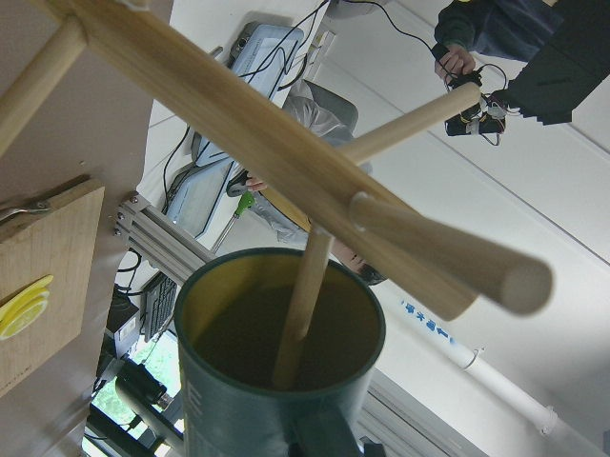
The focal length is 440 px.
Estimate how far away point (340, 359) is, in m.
0.192
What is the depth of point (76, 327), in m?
0.648
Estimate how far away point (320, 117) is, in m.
1.443
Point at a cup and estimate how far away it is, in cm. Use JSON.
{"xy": [232, 305], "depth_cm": 20.0}
